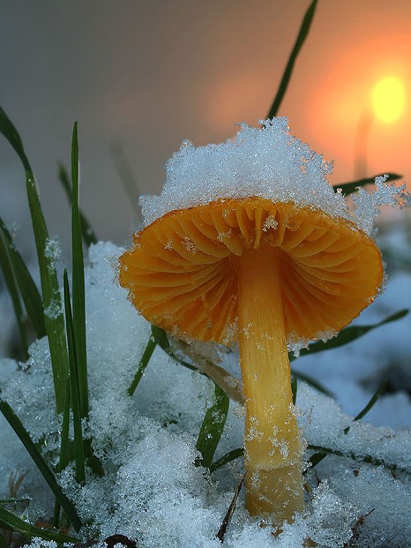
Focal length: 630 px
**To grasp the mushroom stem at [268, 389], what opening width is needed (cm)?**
0.6 centimeters, roughly.

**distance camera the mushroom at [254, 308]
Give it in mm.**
The depth is 92 millimeters.

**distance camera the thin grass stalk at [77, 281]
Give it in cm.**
9.3 centimeters, roughly.

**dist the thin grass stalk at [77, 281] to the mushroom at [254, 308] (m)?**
About 0.026 meters, straight-line.

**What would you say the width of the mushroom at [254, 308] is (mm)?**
Just about 34 millimeters.

